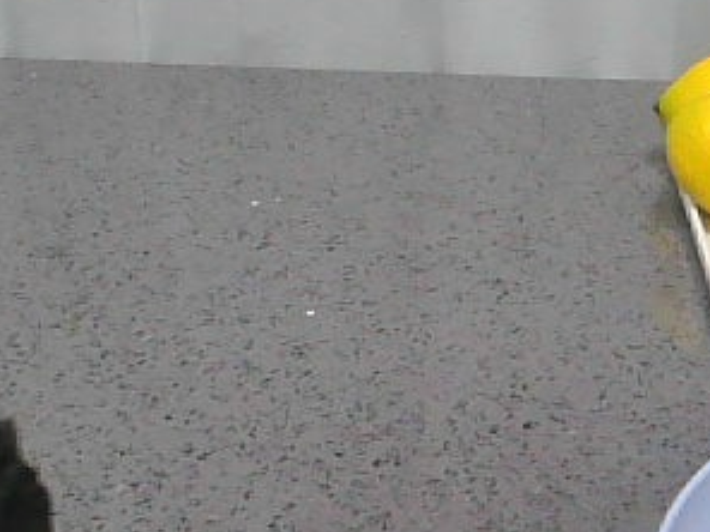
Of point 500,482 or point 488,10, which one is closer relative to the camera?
point 500,482

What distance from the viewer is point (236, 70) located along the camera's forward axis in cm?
72.8

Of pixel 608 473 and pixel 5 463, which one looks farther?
pixel 608 473

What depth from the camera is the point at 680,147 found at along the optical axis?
0.522m

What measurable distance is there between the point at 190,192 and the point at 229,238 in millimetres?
53

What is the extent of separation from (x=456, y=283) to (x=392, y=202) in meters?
0.082

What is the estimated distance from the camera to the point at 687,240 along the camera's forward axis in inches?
20.77

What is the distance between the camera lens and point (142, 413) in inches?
16.94

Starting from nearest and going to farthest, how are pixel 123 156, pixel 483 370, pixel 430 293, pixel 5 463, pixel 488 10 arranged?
pixel 5 463, pixel 483 370, pixel 430 293, pixel 123 156, pixel 488 10

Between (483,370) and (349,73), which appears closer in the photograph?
(483,370)

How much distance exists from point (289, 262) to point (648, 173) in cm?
19.7

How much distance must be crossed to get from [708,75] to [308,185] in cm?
20.4

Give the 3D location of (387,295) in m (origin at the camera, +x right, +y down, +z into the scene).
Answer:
(0.014, 0.013, 0.495)

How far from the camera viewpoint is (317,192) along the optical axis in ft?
1.905

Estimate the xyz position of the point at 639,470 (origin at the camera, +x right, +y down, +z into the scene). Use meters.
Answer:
(0.096, 0.069, 0.393)

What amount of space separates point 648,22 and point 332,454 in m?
0.395

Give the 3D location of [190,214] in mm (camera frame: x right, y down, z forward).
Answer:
(-77, -24, 563)

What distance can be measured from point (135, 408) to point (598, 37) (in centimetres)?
39.4

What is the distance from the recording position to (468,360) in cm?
45.2

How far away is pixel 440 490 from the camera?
388 millimetres

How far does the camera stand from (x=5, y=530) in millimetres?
95

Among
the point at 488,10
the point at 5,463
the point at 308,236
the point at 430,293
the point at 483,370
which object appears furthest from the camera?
the point at 488,10

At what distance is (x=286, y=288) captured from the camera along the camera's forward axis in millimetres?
501
